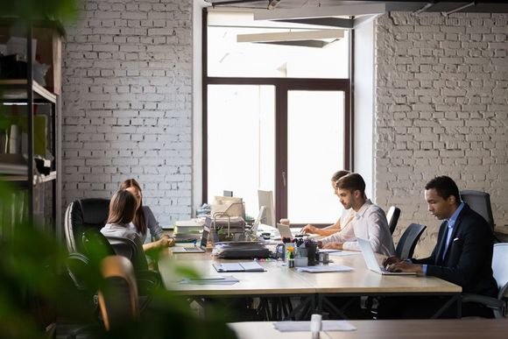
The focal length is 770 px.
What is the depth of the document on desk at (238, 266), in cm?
458.2
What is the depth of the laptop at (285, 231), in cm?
569.5
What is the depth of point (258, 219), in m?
6.207
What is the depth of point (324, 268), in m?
4.547
